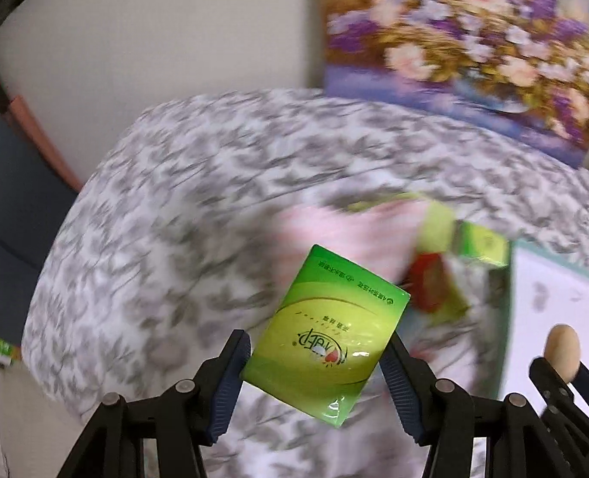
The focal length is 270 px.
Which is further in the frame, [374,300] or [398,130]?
[398,130]

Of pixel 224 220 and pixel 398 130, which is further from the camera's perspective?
pixel 398 130

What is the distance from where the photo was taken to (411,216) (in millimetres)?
212

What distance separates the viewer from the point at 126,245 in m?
0.35

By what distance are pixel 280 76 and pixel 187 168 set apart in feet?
0.95

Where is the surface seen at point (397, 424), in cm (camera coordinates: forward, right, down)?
(19.3, 9.7, 17.6)

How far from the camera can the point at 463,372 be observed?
0.20 metres

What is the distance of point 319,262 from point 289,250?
0.10 metres

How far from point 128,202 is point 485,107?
661mm

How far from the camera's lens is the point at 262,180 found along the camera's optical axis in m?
0.36

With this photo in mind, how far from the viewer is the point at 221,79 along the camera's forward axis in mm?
524

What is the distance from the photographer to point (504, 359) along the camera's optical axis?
179 mm

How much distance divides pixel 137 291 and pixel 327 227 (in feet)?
0.88

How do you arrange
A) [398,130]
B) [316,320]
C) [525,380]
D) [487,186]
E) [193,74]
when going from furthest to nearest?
[193,74]
[398,130]
[487,186]
[525,380]
[316,320]

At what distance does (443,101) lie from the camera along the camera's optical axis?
38.1cm

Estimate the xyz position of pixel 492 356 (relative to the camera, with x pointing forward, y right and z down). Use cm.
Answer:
(20.5, 21.4, 12.2)

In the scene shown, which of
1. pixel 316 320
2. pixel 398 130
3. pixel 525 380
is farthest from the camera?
pixel 398 130

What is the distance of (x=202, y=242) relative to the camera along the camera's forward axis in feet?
1.07

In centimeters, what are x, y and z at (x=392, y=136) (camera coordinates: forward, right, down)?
(38.1, 15.2, -16.8)

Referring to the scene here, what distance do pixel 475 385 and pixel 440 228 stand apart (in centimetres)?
18.0

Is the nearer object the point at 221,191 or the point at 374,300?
the point at 374,300

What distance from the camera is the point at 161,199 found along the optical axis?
382 mm

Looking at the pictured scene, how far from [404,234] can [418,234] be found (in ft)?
0.06
